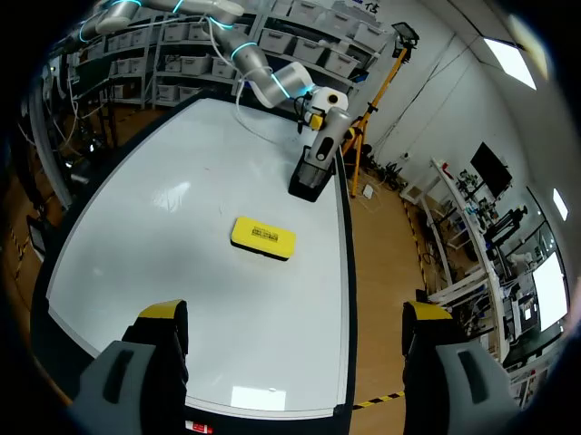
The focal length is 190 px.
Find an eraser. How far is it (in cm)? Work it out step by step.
Pixel: (263, 238)
Edge pixels: (231, 228), (294, 249)
Apparent size = √((294 − 231)² + (249 − 228)²) = 66 px
Actual size ≈ 11.7 cm
Depth = focal length × actual size / apparent size = 190 × 11.7 / 66 = 33.7 cm
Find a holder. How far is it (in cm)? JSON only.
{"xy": [309, 177], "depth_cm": 40.2}
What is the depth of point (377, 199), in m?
2.087
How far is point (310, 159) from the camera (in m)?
0.377
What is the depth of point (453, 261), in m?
2.080
